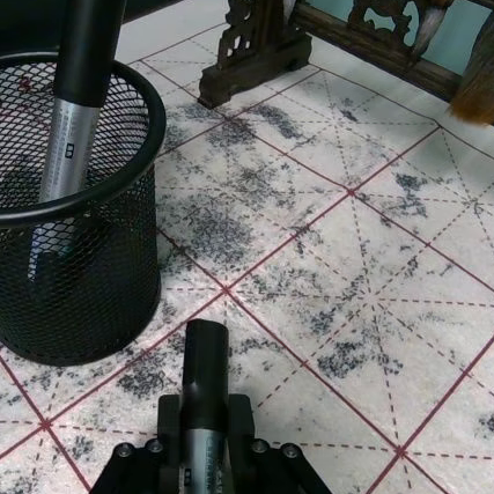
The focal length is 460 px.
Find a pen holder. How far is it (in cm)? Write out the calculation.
Pixel: (88, 308)
Edge pixels: (15, 352), (25, 53)
Size in the image = √((25 − 15)² + (352 − 53)²) = 299 px
Real size ≈ 12.0 cm
Distance from the camera = focal length × real size ÷ size in the image = 460 × 12.0 ÷ 299 = 18.5 cm
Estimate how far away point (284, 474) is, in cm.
13.4
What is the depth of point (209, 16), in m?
0.393
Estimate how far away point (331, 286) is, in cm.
22.3
